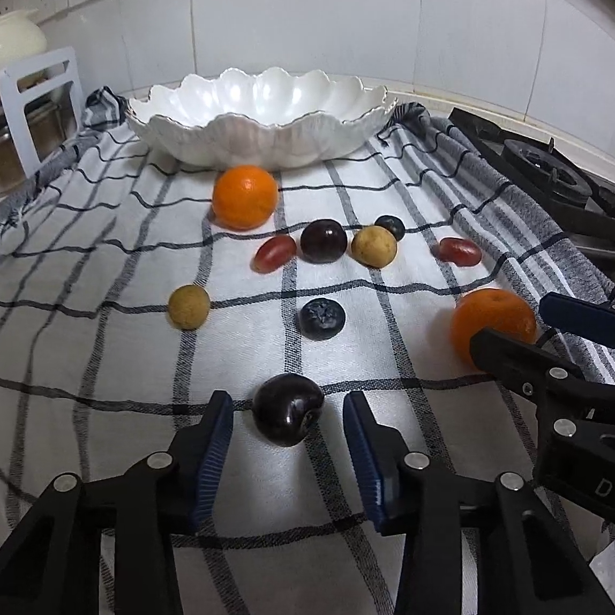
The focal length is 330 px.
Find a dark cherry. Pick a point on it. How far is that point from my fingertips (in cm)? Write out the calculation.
Where the fingertips would meet: pixel (286, 400), depth ≈ 13.1 cm
Dark cherry: pixel (289, 416), depth ≈ 11.9 cm
Ahead = object depth − fingertip depth = 11.9 − 13.1 = -1.2 cm
Right of the fingertips ≈ 0.1 cm
Down from the fingertips ≈ 0.3 cm
Total distance = √(ahead² + right² + down²) = √((-1.2)² + 0.1² + 0.3²) = 1.2 cm
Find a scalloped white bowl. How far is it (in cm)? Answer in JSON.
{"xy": [259, 111], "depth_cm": 38.0}
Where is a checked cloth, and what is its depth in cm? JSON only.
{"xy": [77, 325], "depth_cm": 16.6}
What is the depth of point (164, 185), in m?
0.267
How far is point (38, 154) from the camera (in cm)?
30.3
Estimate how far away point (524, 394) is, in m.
0.095
